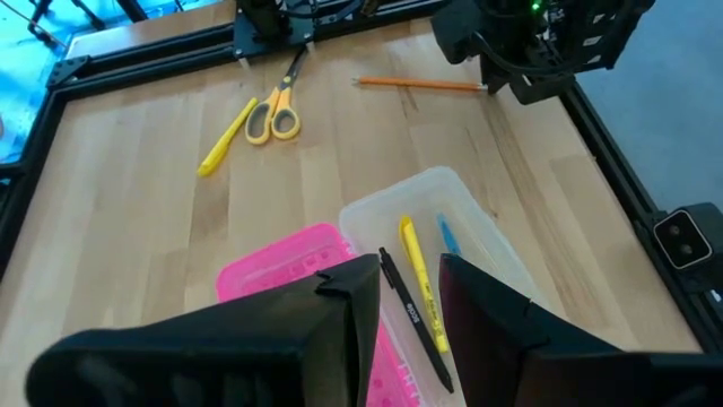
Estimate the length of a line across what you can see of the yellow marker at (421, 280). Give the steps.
Physical size ≈ 13.4 cm
Opposite edges: (402, 218), (443, 352)
Size in pixels = sqrt((443 - 402)^2 + (352 - 218)^2) = 140 px
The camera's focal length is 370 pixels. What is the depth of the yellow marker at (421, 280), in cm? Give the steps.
Distance = focal length * physical size / size in pixels = 370 * 13.4 / 140 = 35.4 cm
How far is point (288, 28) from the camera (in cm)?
55.0
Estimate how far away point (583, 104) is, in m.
0.44
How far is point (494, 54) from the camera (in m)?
0.37
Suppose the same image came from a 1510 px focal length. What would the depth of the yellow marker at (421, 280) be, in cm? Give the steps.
Distance = focal length * physical size / size in pixels = 1510 * 13.4 / 140 = 144.5 cm
